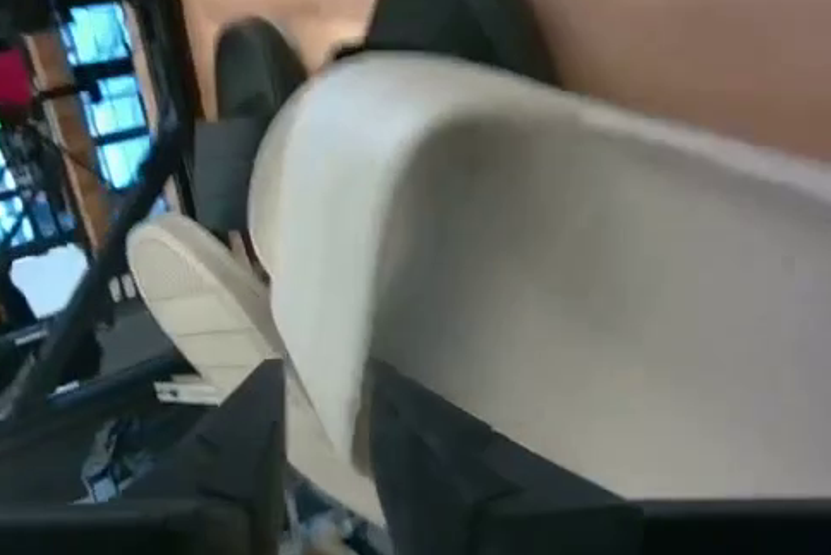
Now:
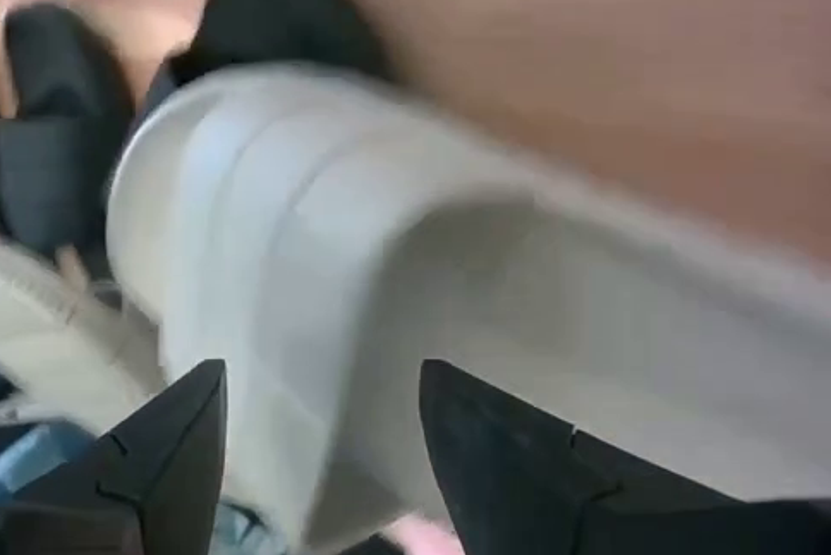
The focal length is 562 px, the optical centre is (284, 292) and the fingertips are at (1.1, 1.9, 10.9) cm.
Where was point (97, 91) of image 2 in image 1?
[280, 93]
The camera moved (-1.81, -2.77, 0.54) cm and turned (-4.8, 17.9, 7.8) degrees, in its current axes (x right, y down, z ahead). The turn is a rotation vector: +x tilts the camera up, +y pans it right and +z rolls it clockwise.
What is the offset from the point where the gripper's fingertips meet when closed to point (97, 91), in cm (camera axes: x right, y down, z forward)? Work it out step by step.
Same point in image 1: (280, 93)
Lens distortion: small
Without the rotation = (280, 93) rotated by (4.8, -17.9, -7.8) degrees = (61, 39)
Parallax in y = 39 - 91 = -52 px
Pixels from centre = 39 - 292 = -253 px
Depth = (focal length · move down - pixels from centre · move ahead) / parallax = (562 · (-2.77) - (-253) · 0.54) / (-52) = (-1556.74 - (-136.62)) / (-52) = -1420.12 / (-52) = 27.3 cm
Right of the camera = (x - centre x) · depth / focal length = (97 - 284) · 27.3 / 562 = -9.1 cm
Down from the camera = (y - centre y) · depth / focal length = (91 - 292) · 27.3 / 562 = -9.8 cm
From the fingertips = (right, down, depth) - fingertips = (-9.1, -9.8, 27.3) - (1.1, 1.9, 10.9) = (-10.2, -11.7, 16.4) cm
Would the fingertips close on that exact spot? no
